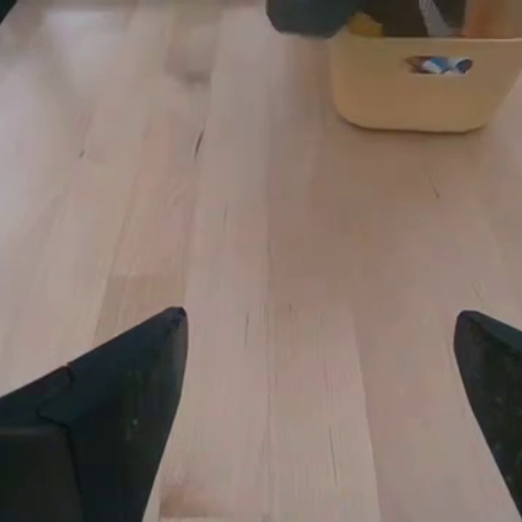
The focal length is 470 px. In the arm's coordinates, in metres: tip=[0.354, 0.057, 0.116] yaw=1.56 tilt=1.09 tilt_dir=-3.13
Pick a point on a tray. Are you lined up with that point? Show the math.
Tray: at (432, 65)
Where the gripper would land if it went straight down: (315, 495)
Offset right in the picture ≈ 0.085 m
Offset up in the picture ≈ 0.241 m
Picture right, in the arm's axes = (cos(yaw), sin(yaw)) = (cos(1.56), sin(1.56)) = (0.011, 1.000)
Picture up, in the arm's axes = (-sin(yaw), cos(yaw)) = (-1.000, 0.011)
Move = offset right · picture right + offset up · picture up = 0.085 · (0.011, 1.000) + 0.241 · (-1.000, 0.011) = (-0.240, 0.088) m
Goal = tip + move = (0.354, 0.057) + (-0.240, 0.088) = (0.114, 0.145) m
Length of the move = √((-0.240)² + 0.088²) = 0.256 m
Lined up (within 0.02 m)? 0.256 ≥ 0.02, so no
